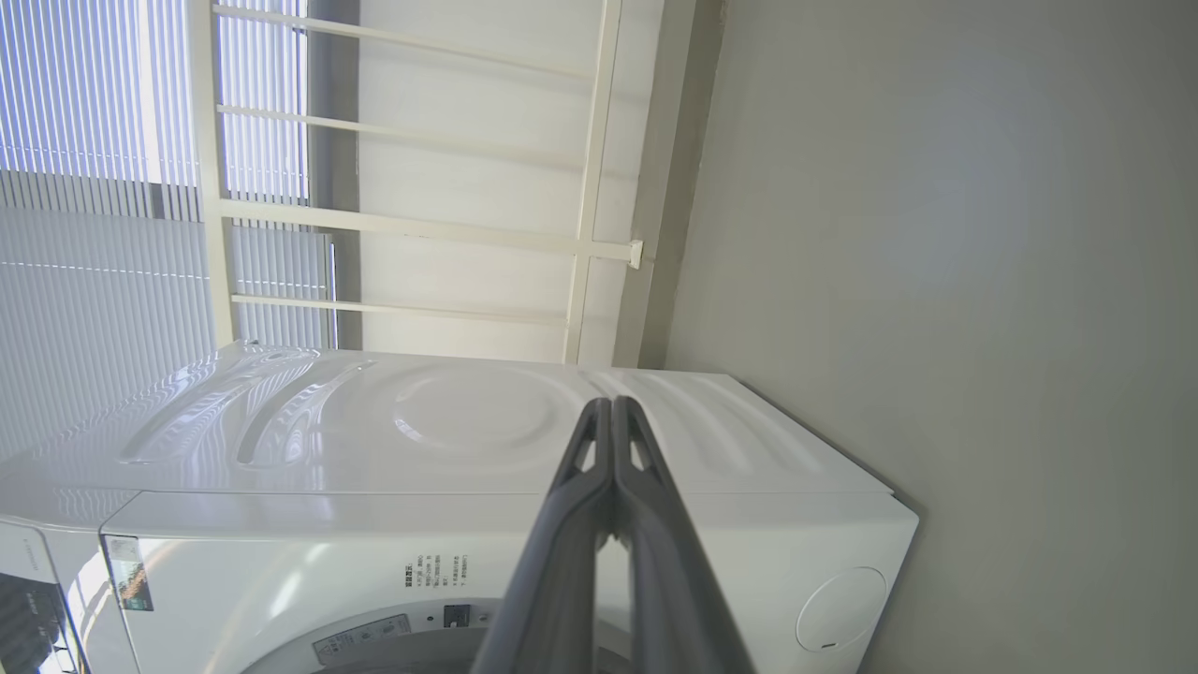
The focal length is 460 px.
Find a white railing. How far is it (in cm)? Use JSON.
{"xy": [222, 207], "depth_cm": 94.3}
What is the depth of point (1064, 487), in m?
0.336
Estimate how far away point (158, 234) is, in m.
1.058
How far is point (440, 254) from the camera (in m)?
1.076
